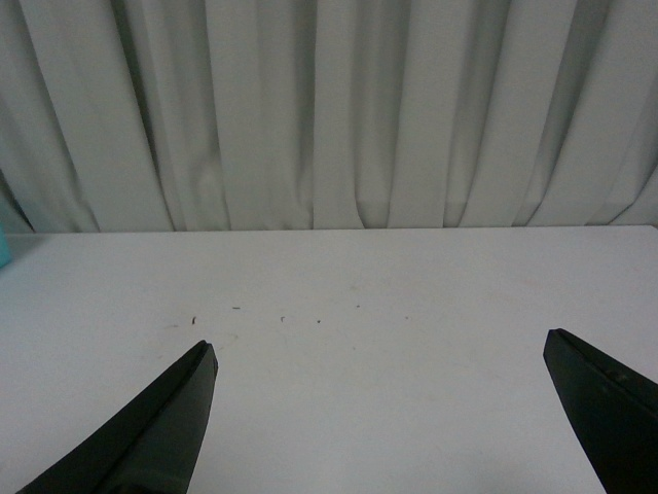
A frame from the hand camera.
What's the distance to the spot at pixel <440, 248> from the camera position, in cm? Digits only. 67.9
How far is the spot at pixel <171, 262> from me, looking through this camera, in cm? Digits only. 64.4
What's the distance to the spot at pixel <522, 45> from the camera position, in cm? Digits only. 51.5
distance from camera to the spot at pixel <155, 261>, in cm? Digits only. 64.8
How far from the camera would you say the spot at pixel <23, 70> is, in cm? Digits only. 53.0
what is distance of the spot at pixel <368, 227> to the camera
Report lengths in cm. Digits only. 69.4
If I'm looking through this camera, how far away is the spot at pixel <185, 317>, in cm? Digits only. 52.4
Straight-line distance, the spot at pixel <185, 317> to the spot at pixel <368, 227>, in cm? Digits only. 32.7
